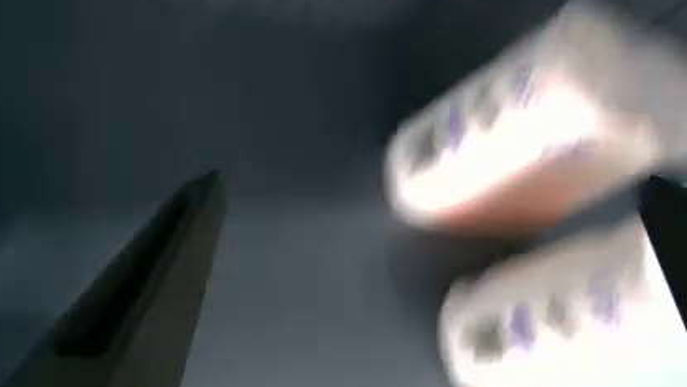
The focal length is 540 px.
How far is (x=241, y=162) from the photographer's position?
13.04 inches

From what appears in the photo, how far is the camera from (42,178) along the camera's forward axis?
0.893ft

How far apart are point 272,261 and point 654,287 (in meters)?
0.200

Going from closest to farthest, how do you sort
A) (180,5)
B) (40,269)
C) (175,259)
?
(175,259)
(40,269)
(180,5)

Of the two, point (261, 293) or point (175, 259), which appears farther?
point (261, 293)

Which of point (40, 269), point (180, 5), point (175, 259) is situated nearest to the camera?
point (175, 259)

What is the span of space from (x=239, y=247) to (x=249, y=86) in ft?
0.366

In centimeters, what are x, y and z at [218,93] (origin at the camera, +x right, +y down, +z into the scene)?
(-7.5, -6.1, 34.5)

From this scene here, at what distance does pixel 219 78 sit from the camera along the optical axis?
350 millimetres

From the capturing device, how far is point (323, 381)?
0.298 meters

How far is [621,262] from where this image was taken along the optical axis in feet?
0.828

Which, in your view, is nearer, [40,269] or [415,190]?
[40,269]

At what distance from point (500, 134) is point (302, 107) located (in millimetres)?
138

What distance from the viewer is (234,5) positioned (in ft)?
1.257

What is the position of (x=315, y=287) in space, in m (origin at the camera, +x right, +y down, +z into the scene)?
(-0.015, 0.055, 0.320)

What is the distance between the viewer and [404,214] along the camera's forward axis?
380mm

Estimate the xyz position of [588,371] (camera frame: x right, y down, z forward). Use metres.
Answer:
(0.132, 0.096, 0.277)

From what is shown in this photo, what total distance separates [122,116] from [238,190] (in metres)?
0.072

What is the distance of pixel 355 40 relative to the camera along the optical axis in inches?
16.99

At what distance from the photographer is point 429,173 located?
356mm

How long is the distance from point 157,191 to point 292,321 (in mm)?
100

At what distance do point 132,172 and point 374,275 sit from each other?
15.3cm
